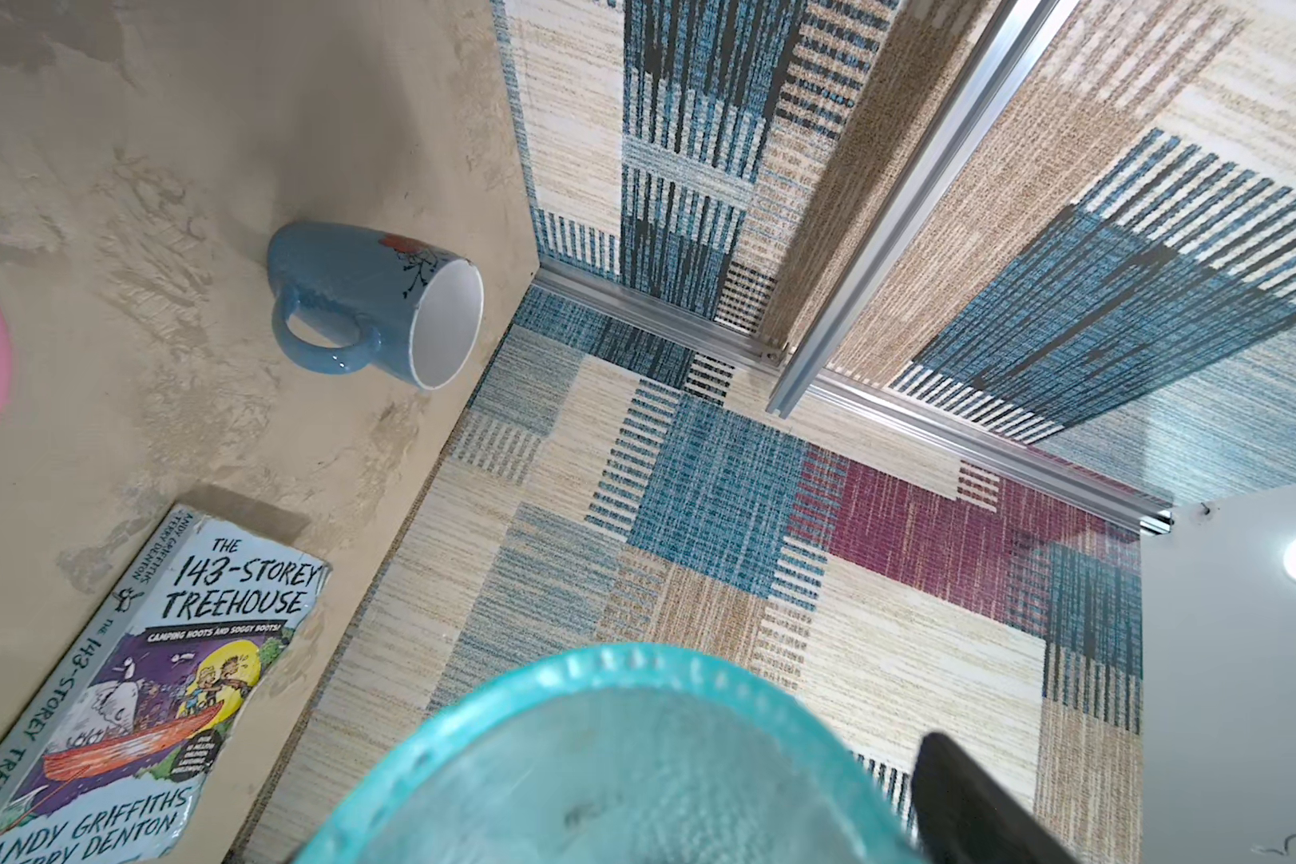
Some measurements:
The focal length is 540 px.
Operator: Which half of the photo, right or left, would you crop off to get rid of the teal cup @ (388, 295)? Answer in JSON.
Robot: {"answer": "left"}
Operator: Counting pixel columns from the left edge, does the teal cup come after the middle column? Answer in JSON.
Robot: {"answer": "no"}
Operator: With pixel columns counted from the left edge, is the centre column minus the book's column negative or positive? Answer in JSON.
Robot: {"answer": "positive"}
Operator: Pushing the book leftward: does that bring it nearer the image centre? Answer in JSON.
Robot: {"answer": "no"}
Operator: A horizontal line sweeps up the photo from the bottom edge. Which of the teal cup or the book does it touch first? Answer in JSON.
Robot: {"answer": "the book"}
